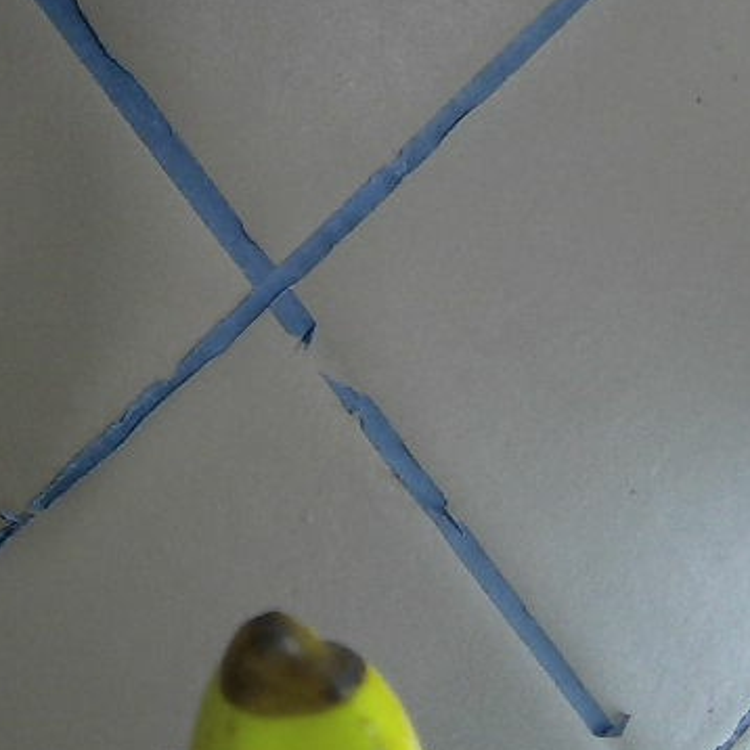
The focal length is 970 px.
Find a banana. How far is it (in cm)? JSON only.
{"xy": [298, 719], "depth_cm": 11.6}
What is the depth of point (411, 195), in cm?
33.8
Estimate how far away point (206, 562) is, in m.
0.340
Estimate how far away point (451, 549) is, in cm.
39.0
